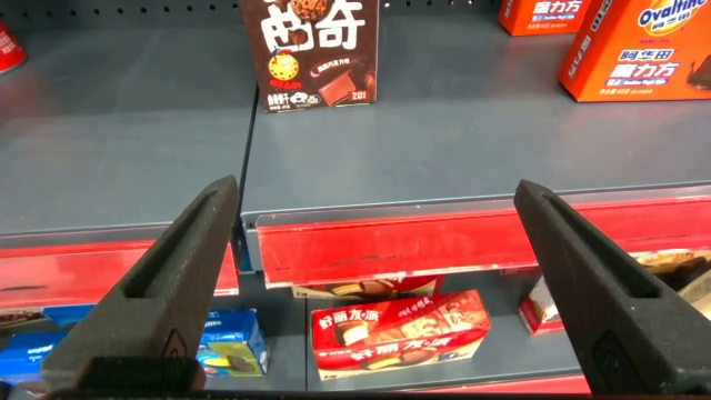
distance from camera to point column 657, row 347? Round it. Don't use digits.
six centimetres
Under 40 centimetres from the camera, point column 362, row 23? Write 1 for yes and 0 for no.
1
please estimate depth for point column 33, row 20
Round it. Don't use digits.
forty-one centimetres
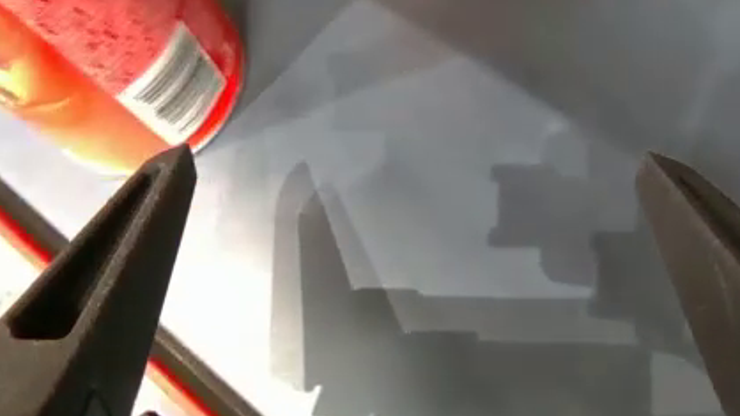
distance from camera to point column 75, row 351? Round it. Don't use digits.
seven centimetres
Under 6.9 centimetres from the camera, point column 367, row 285? Write 1 for yes and 0 for no.
0
please estimate depth for point column 312, row 186
Round it. Don't use digits.
eighteen centimetres
